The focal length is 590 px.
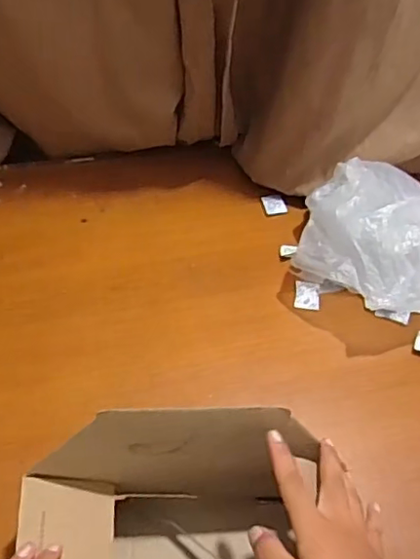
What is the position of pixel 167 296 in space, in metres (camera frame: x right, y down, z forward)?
(-0.051, 0.020, 0.706)

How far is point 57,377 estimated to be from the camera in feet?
2.132

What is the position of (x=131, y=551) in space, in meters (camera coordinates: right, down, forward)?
(-0.071, 0.246, 0.538)

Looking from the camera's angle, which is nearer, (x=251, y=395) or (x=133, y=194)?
(x=251, y=395)

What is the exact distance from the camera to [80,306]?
70.1 centimetres

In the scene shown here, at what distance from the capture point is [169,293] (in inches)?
27.89

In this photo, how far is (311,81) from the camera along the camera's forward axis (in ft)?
2.188

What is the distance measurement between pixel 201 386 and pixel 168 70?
377 millimetres

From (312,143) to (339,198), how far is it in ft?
0.281

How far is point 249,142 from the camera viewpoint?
81.5cm

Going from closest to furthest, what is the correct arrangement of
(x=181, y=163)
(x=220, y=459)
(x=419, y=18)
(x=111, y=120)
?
(x=220, y=459) → (x=419, y=18) → (x=111, y=120) → (x=181, y=163)

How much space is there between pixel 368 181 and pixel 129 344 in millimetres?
335

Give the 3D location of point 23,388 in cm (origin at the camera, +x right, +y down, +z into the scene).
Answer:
(-20.1, 11.7, 64.3)

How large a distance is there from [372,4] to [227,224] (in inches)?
12.10

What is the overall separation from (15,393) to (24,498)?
0.623ft

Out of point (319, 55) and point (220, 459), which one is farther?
point (319, 55)

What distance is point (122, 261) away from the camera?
0.737 metres

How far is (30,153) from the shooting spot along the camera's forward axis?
0.845 meters

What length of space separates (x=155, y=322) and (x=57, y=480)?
240 millimetres

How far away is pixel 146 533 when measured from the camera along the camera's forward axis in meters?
0.553

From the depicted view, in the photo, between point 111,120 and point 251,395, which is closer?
point 251,395

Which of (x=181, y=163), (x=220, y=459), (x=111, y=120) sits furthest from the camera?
(x=181, y=163)

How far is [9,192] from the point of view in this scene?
805 mm
